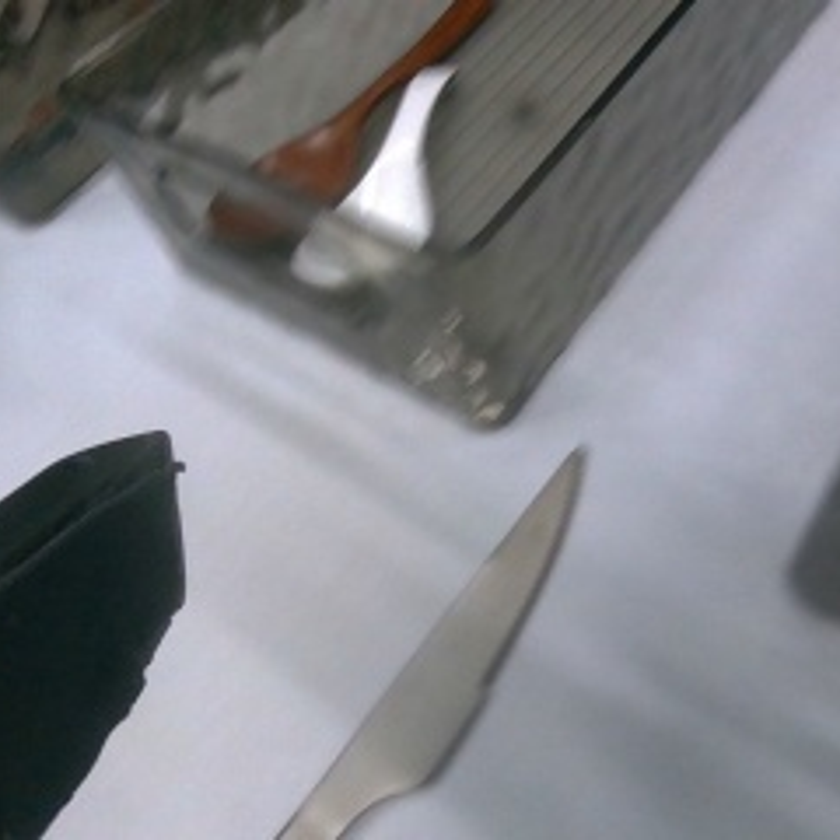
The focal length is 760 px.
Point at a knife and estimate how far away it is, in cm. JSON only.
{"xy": [449, 673], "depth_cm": 19.0}
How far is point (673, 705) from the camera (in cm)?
18.0
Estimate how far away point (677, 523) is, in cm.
20.3
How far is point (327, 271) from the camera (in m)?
0.236
